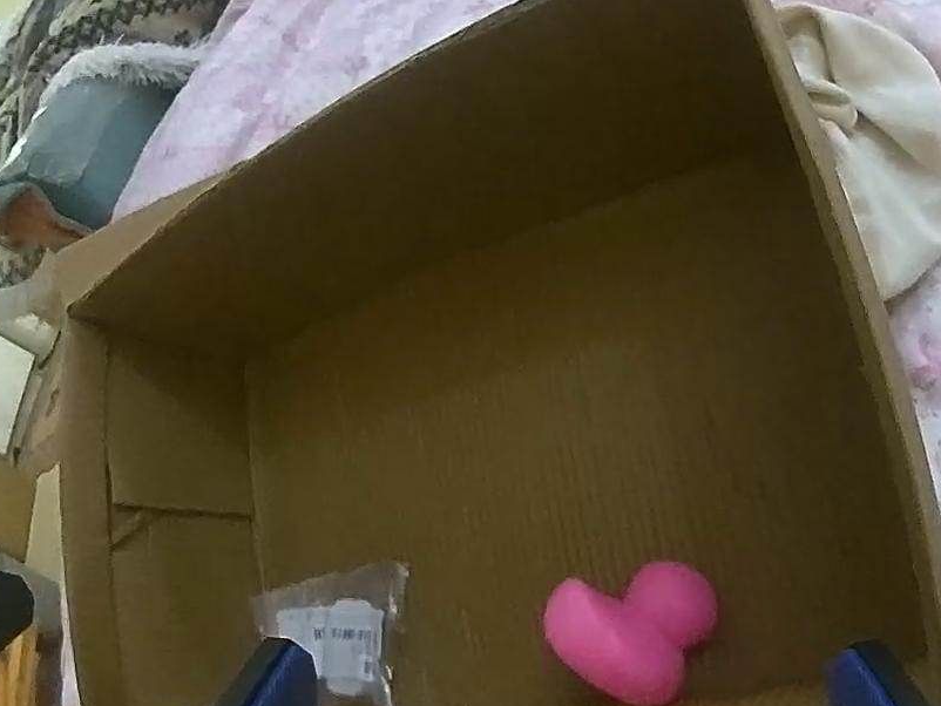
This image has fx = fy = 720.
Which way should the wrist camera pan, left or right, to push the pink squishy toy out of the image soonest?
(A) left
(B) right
A
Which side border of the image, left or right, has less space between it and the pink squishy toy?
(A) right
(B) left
A
